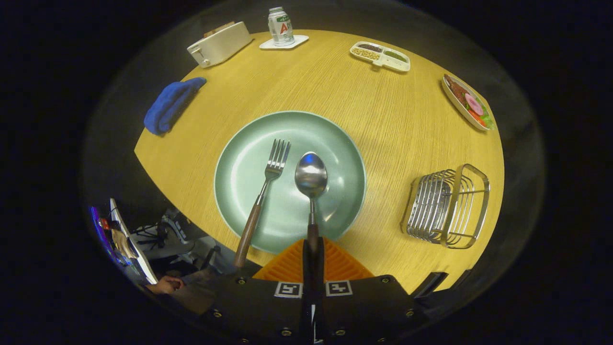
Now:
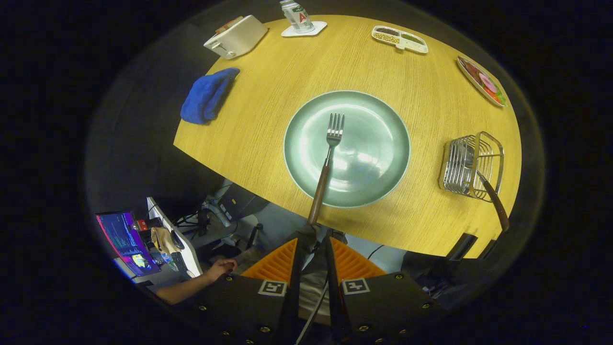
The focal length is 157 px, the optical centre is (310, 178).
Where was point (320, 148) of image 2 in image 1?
[257, 181]
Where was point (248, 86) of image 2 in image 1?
[206, 100]
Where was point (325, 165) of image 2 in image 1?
[257, 203]
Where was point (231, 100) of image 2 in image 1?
[187, 114]
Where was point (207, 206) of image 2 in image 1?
[166, 220]
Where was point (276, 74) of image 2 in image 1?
[235, 89]
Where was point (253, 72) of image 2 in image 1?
[217, 84]
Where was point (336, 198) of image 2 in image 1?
[270, 241]
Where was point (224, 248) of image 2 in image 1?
[181, 264]
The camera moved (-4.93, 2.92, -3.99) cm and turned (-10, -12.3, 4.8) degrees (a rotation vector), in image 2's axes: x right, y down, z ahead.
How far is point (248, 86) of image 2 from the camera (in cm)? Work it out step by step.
Same point in image 1: (206, 100)
Lens distortion: too large to triangulate
Estimated depth ≈ 31.9 cm
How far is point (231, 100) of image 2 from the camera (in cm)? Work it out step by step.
Same point in image 1: (187, 114)
Lens distortion: too large to triangulate
Estimated depth ≈ 33.5 cm
